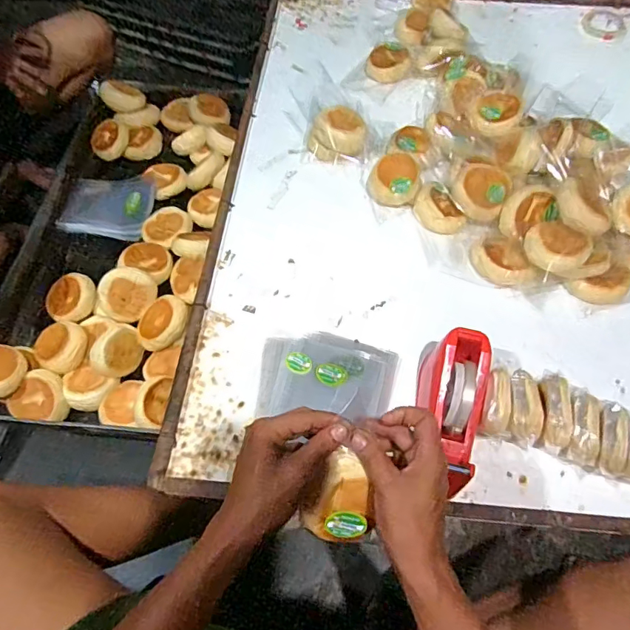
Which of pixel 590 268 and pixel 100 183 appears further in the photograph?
pixel 100 183

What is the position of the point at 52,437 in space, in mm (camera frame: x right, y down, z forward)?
(-517, 242, 945)

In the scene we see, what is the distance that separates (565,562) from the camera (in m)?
0.57

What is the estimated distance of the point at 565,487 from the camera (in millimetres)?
620

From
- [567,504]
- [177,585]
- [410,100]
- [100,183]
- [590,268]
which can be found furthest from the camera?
[100,183]

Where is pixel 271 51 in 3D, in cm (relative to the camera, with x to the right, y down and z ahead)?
(-9.9, -61.0, 111.1)

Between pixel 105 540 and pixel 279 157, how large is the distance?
2.281 ft

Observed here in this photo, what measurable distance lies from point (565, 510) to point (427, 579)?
345mm

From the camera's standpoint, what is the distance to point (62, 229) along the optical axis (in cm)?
100.7

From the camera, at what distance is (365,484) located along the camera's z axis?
41.5cm

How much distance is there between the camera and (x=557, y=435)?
589mm

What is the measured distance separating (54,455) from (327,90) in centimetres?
92.5

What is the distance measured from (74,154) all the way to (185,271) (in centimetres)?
44.4

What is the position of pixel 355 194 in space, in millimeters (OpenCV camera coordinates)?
(75, -222, 872)

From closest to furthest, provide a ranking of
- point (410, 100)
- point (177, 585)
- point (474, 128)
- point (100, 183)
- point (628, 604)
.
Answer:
1. point (177, 585)
2. point (628, 604)
3. point (474, 128)
4. point (410, 100)
5. point (100, 183)

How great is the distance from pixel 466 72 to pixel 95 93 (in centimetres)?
85.8

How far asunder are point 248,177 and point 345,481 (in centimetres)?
64.6

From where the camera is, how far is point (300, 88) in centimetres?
100.9

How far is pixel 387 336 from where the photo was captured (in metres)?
0.73

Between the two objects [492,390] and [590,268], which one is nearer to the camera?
[492,390]

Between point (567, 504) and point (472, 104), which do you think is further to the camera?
point (472, 104)

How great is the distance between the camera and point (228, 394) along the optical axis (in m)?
0.68

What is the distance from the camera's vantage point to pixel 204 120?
45.45 inches
